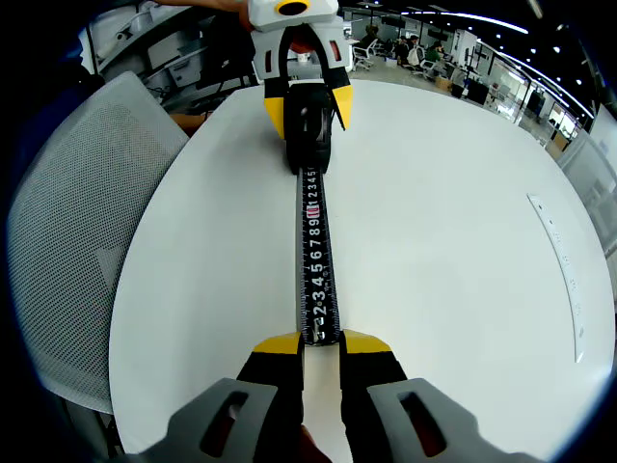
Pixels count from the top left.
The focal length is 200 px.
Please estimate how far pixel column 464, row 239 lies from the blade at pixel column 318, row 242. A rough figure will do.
Approx. 143 millimetres

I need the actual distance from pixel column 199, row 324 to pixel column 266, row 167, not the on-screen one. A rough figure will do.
Approx. 175 millimetres

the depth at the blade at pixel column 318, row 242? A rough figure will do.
Approx. 149 millimetres

